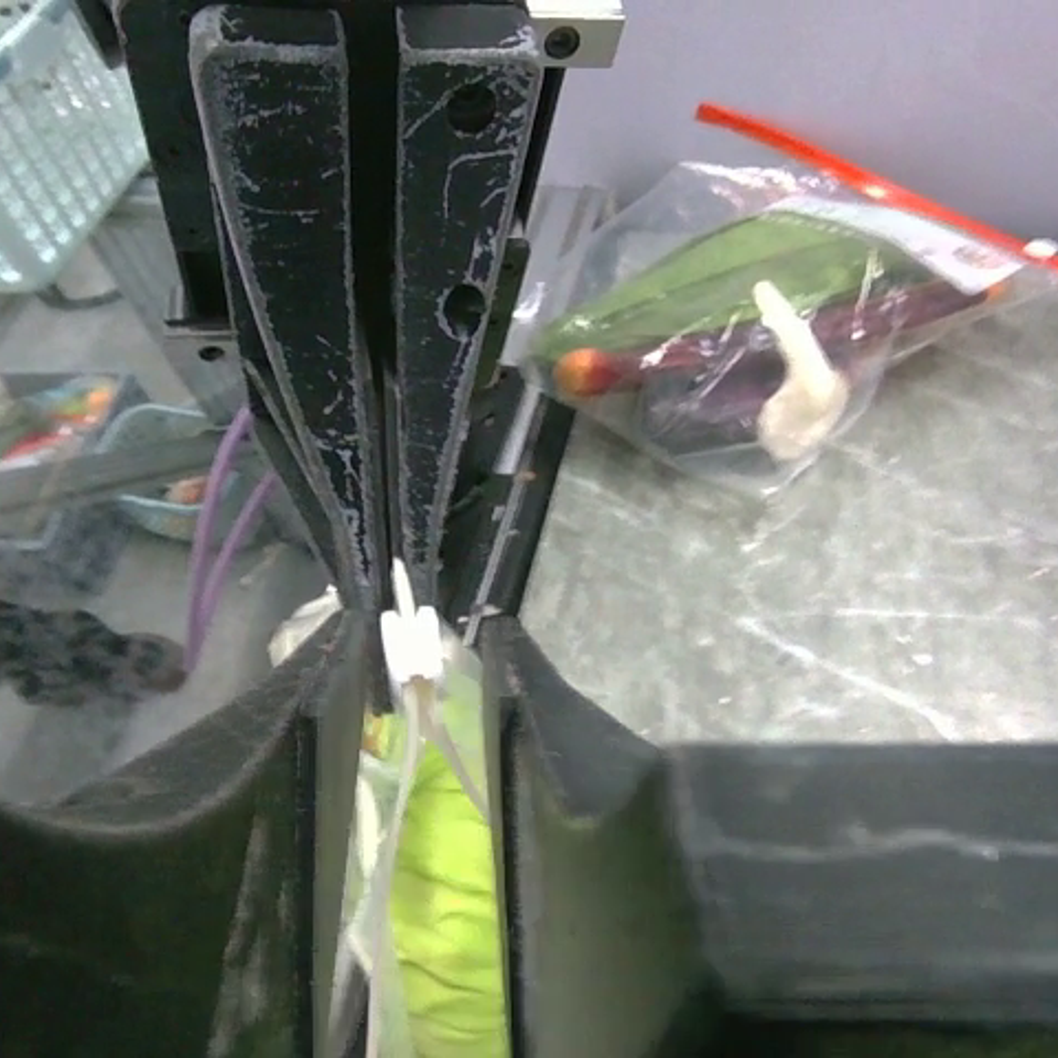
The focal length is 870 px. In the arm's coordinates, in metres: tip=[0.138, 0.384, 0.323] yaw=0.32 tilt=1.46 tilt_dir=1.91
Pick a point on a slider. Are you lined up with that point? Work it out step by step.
Slider: pixel (413, 644)
Where the gripper would land if lowered vertically: (456, 653)
Gap right in the image ≈ -0.009 m
Gap up in the image ≈ 0.003 m
Image right, in the arm's axes = (cos(yaw), sin(yaw)) = (cos(0.32), sin(0.32)) = (0.949, 0.315)
Image up, in the arm's axes = (-sin(yaw), cos(yaw)) = (-0.315, 0.949)
Move = gap right × image right + gap up × image up = -0.009 × (0.949, 0.315) + 0.003 × (-0.315, 0.949) = (-0.009, 0.000) m
Target = tip + move = (0.138, 0.384) + (-0.009, 0.000) = (0.129, 0.384) m
Distance to move = √((-0.009)² + 0.000²) = 0.009 m
Lined up (within 0.02 m)? 0.009 < 0.02, so yes
